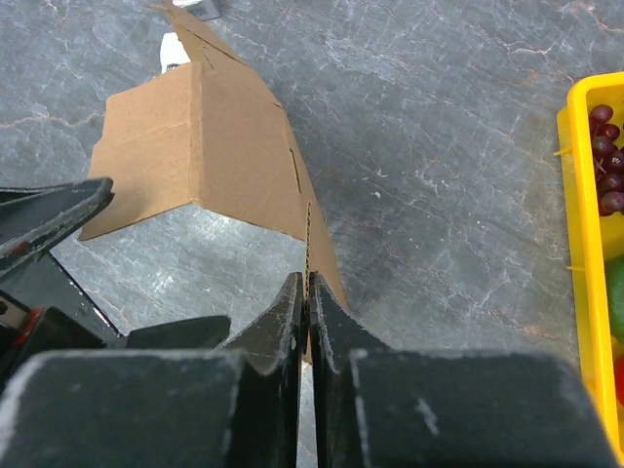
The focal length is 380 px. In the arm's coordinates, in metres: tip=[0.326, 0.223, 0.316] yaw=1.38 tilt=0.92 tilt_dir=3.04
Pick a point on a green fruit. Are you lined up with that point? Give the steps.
Green fruit: pixel (614, 267)
Going straight down, the gripper lands at: (336, 257)
Gap right in the image ≈ 0.278 m
Gap up in the image ≈ -0.011 m
Image right, in the arm's axes = (cos(yaw), sin(yaw)) = (cos(1.38), sin(1.38)) = (0.190, 0.982)
Image up, in the arm's axes = (-sin(yaw), cos(yaw)) = (-0.982, 0.190)
Move = gap right × image right + gap up × image up = 0.278 × (0.190, 0.982) + (-0.011) × (-0.982, 0.190) = (0.064, 0.271) m
Goal = tip + move = (0.326, 0.223) + (0.064, 0.271) = (0.390, 0.494) m
Distance to move = √(0.064² + 0.271²) = 0.278 m
Lined up (within 0.02 m)? 0.278 ≥ 0.02, so no
